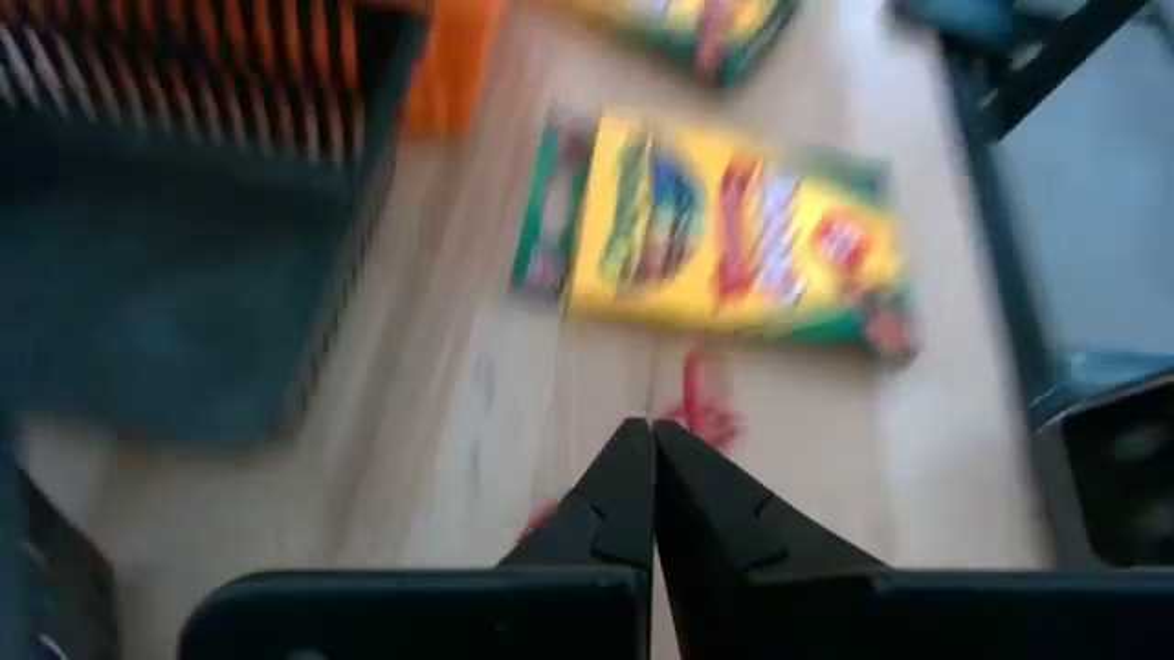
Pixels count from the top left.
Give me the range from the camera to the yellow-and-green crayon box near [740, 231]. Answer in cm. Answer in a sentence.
The yellow-and-green crayon box near [740, 231] appears at a camera distance of 17.5 cm.

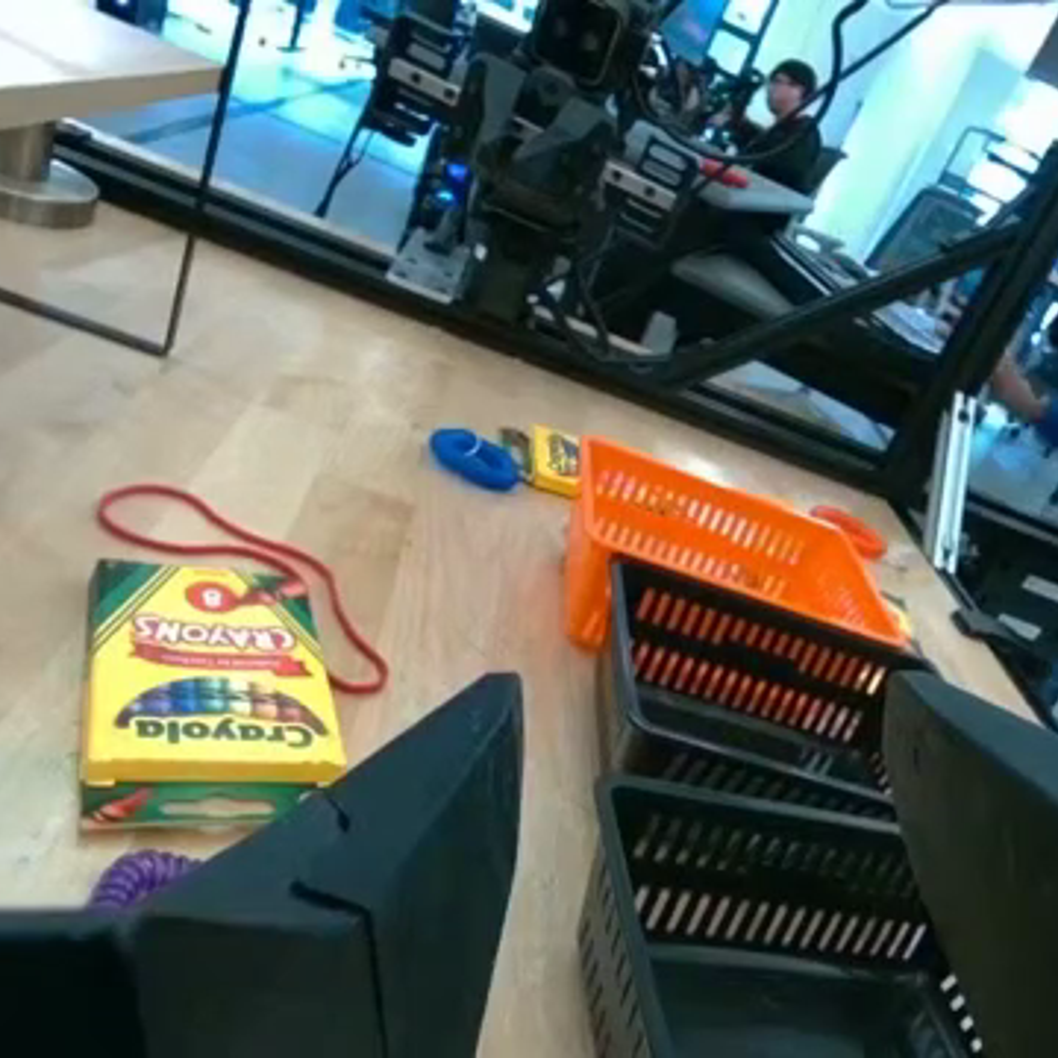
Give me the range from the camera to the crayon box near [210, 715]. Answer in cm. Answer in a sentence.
The crayon box near [210, 715] appears at a camera distance of 29.0 cm.

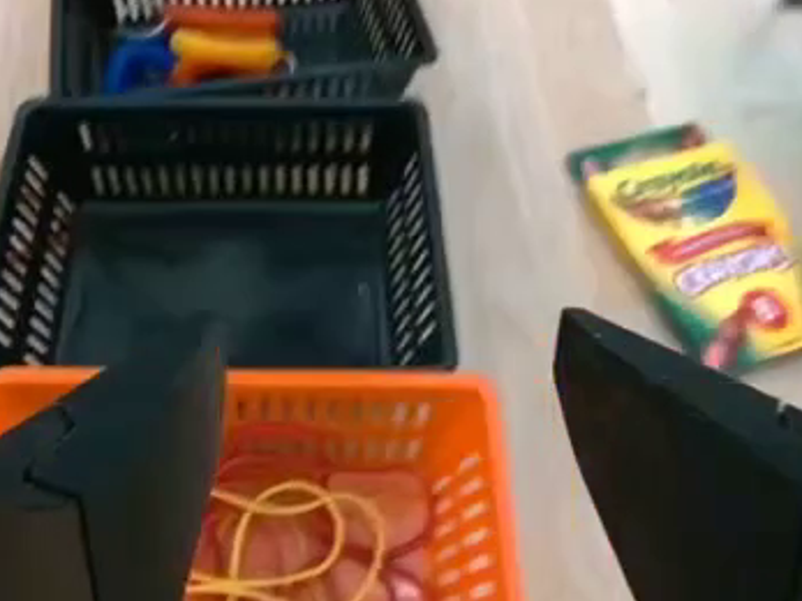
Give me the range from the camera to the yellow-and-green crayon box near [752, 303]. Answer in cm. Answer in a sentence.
The yellow-and-green crayon box near [752, 303] appears at a camera distance of 29.2 cm.

